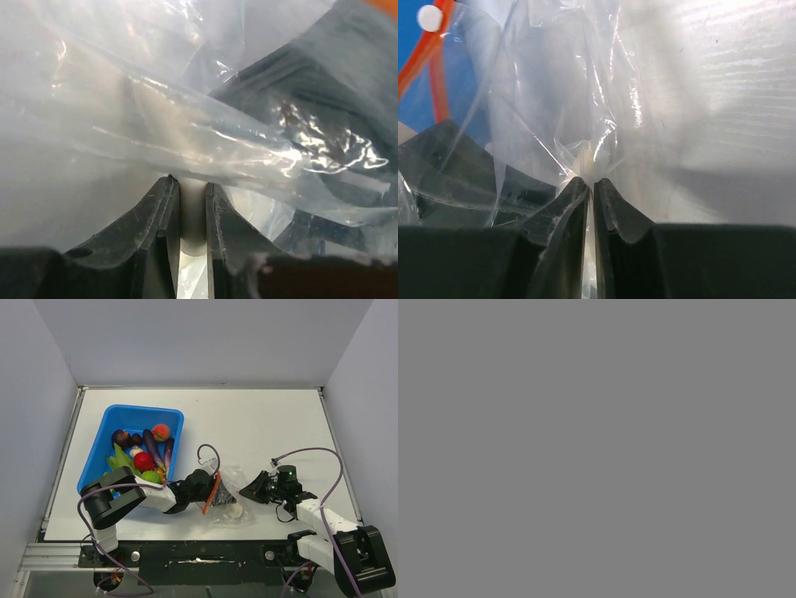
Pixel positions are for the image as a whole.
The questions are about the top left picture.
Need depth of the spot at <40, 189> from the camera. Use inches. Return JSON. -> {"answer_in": 4.6}
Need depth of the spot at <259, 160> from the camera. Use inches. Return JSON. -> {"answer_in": 6.0}
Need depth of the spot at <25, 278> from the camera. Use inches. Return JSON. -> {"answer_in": 1.3}
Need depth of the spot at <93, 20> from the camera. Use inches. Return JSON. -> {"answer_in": 4.9}
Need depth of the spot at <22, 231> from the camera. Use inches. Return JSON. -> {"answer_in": 4.5}
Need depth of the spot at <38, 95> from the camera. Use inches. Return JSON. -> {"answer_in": 4.4}
